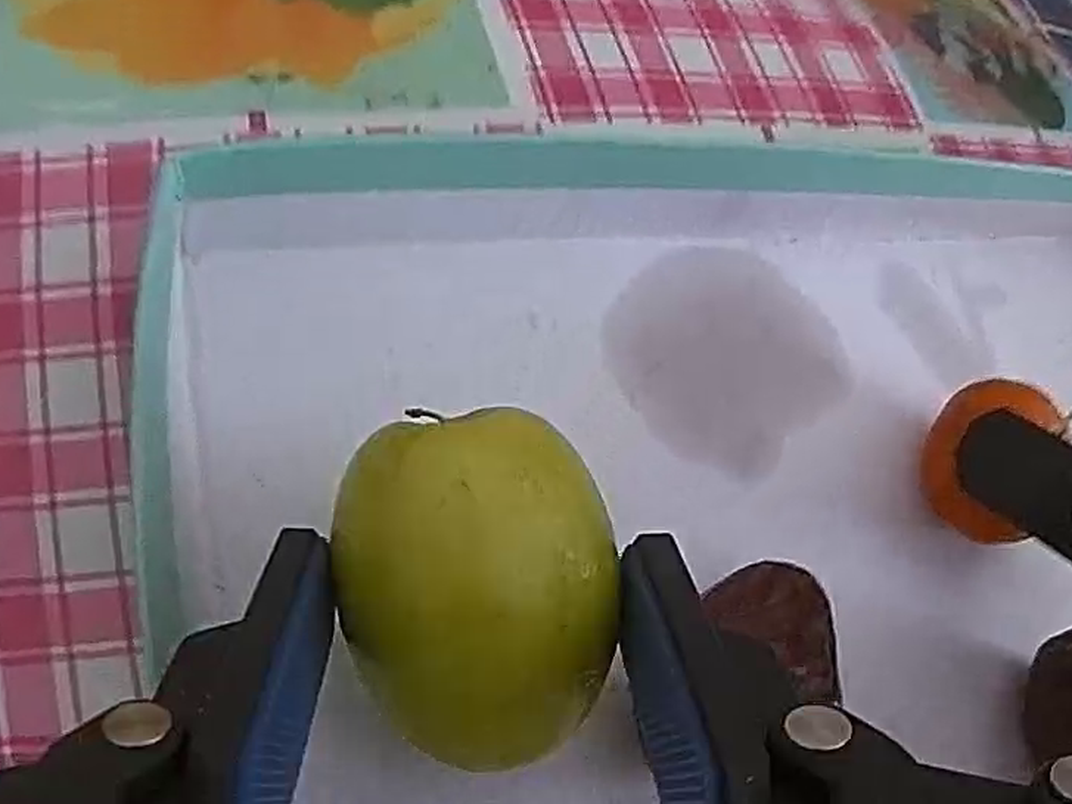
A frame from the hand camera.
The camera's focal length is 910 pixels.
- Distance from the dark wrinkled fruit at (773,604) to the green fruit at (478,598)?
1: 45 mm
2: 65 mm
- 2
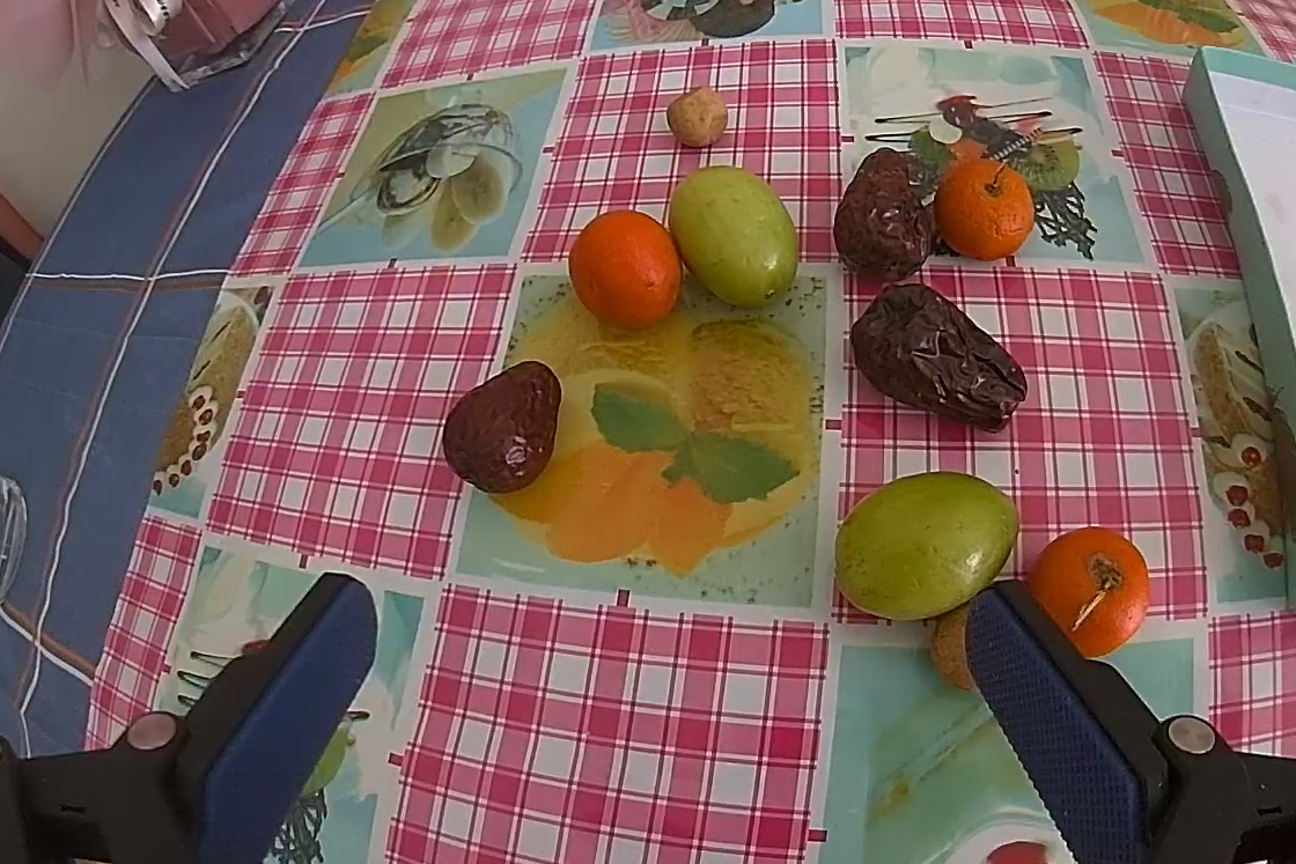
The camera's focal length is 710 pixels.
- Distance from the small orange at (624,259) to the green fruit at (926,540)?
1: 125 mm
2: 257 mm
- 1
